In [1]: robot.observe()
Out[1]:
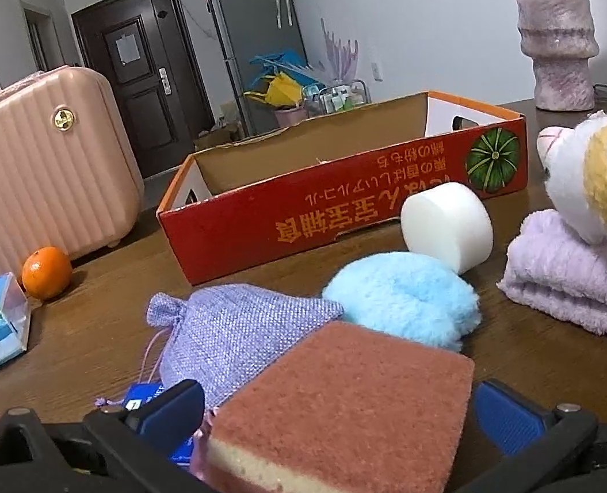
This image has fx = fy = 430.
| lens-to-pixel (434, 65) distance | 136.5 cm |
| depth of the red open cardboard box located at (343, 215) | 35.0 cm |
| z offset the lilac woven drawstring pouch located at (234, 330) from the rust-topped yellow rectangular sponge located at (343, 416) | 9.2 cm |
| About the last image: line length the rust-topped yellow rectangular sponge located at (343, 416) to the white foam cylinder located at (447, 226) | 16.0 cm |
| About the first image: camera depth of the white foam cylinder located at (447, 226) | 24.7 cm |
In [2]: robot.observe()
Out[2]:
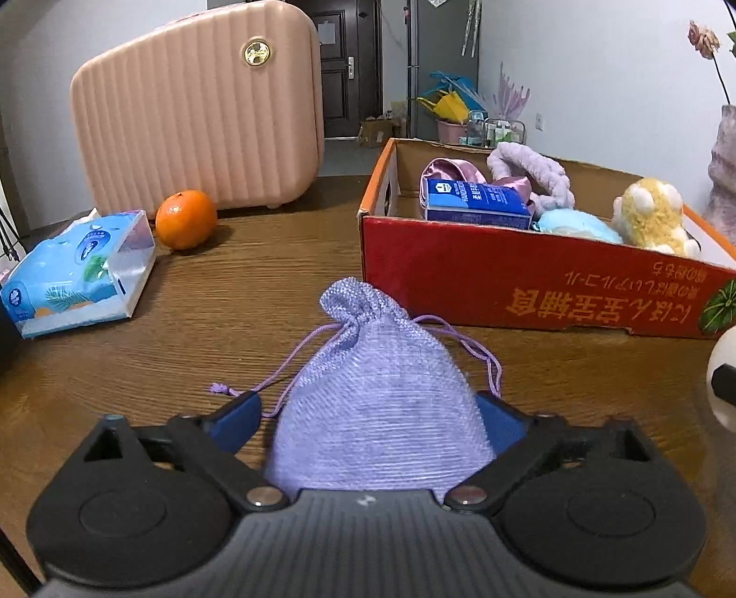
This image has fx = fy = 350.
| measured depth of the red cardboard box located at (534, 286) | 18.4 cm |
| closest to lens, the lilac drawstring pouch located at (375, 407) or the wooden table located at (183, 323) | the lilac drawstring pouch |
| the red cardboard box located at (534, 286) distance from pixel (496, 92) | 236.8 cm |
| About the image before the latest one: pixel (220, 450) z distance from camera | 10.9 cm |
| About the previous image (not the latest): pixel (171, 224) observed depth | 33.1 cm |
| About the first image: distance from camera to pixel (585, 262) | 17.9 cm |
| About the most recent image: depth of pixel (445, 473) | 10.2 cm |
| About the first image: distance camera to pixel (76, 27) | 373.9 cm |
